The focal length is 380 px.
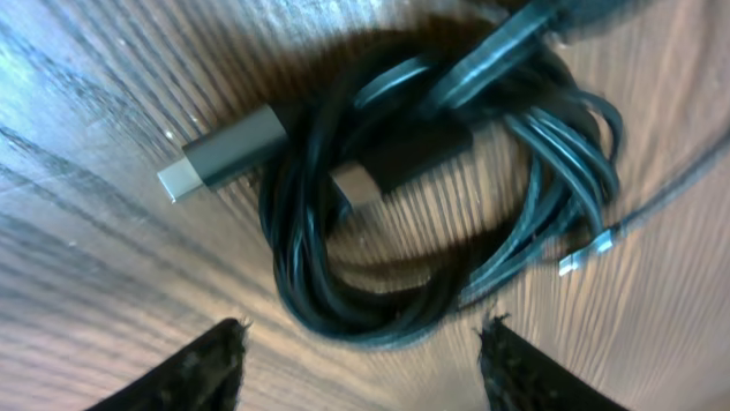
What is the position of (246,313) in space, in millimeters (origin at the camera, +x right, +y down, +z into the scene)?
(-43, 39, 136)

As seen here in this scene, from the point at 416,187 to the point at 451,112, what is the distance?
38 millimetres

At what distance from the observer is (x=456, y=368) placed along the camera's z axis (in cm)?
22.7

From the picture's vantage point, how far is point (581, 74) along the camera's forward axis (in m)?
0.119

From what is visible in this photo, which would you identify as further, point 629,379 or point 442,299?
point 629,379

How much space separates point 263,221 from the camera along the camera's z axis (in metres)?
0.107

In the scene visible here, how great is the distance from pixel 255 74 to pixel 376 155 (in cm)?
3.4

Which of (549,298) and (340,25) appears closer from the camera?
(340,25)

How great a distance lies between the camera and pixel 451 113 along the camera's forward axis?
0.092 meters

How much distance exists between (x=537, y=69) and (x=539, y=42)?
13 millimetres

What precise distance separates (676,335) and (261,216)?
416 millimetres

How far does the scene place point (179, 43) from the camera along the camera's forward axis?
7.8 centimetres

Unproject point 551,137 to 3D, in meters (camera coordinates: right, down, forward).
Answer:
(0.057, -0.020, 0.113)

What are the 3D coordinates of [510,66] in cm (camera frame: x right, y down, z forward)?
(3.5, -3.4, 9.0)

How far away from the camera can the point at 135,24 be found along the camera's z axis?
0.074 meters

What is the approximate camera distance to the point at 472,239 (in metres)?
0.153

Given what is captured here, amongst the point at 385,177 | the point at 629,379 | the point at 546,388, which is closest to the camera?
the point at 546,388

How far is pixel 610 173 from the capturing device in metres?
0.134

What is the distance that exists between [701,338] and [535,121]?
1.459 ft

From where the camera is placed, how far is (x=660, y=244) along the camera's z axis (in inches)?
8.45

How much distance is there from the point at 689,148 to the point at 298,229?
0.178 metres

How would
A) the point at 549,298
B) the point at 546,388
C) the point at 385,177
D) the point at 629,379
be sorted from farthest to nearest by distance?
the point at 629,379 > the point at 549,298 > the point at 385,177 > the point at 546,388

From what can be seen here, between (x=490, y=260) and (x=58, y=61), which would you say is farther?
(x=490, y=260)
